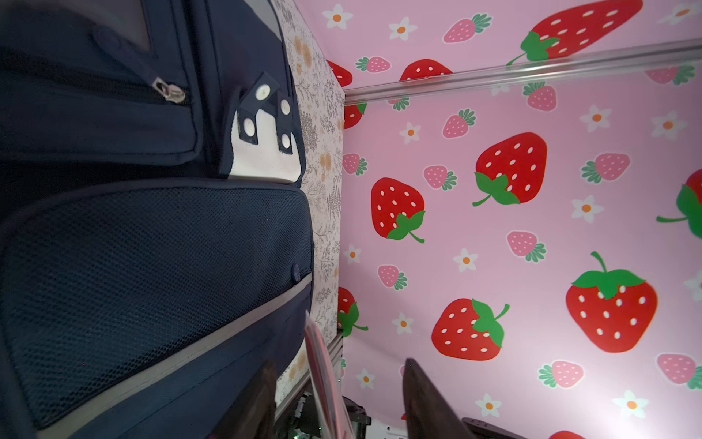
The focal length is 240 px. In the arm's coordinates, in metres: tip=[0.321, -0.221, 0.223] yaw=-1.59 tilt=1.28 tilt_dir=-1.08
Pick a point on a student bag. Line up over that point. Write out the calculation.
Student bag: pixel (152, 266)
Where the gripper would land: (126, 334)
Offset right in the image ≈ 0.012 m
Offset up in the image ≈ 0.033 m
Image right, in the arm's axes = (cos(yaw), sin(yaw)) = (cos(-1.59), sin(-1.59)) = (-0.019, -1.000)
Image up, in the arm's axes = (-sin(yaw), cos(yaw)) = (1.000, -0.019)
Move = offset right × image right + offset up × image up = 0.012 × (-0.019, -1.000) + 0.033 × (1.000, -0.019) = (0.033, -0.013) m
New position = tip + move = (0.321, -0.221) + (0.033, -0.013) = (0.354, -0.234) m
Distance to move = √(0.033² + (-0.013)²) = 0.035 m
Lined up before the move (within 0.02 m)? 0.035 ≥ 0.02, so no
